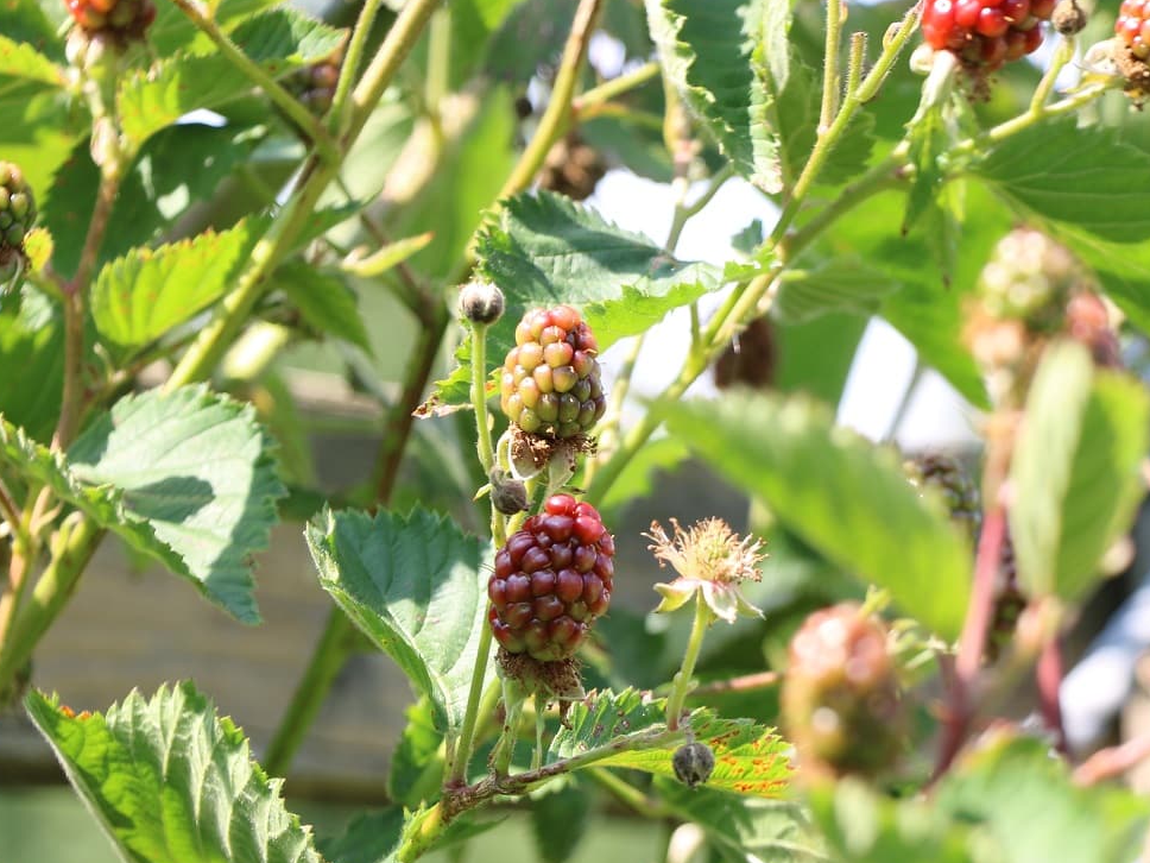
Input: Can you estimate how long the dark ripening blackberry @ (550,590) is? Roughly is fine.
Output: 2 centimetres
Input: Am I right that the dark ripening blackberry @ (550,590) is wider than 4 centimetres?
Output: nope
